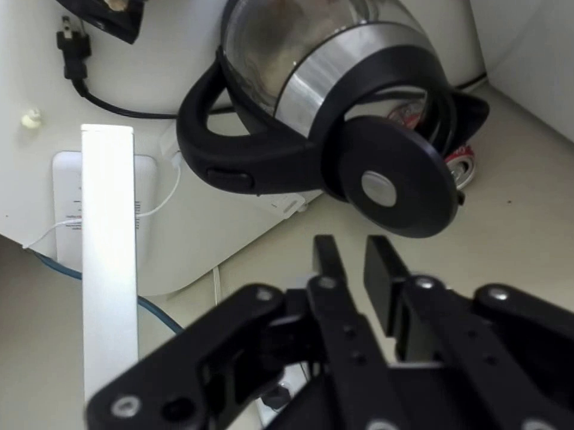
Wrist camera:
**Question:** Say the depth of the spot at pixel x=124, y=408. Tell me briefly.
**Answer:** 8.0 centimetres, roughly.

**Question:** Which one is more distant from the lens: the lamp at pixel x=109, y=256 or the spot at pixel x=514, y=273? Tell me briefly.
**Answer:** Looks like the spot at pixel x=514, y=273.

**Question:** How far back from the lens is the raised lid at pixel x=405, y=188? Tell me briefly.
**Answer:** 26.1 centimetres.

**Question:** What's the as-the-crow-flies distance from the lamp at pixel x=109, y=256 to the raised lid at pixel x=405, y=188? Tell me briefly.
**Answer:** About 19.4 centimetres apart.

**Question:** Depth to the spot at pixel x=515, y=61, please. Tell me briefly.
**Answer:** Roughly 48.7 centimetres from the viewpoint.

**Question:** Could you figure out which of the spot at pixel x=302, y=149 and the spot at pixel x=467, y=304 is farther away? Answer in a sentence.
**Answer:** The spot at pixel x=302, y=149 is the farther one.

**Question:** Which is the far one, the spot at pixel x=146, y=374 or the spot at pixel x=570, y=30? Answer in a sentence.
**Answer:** The spot at pixel x=570, y=30 lies farther out.

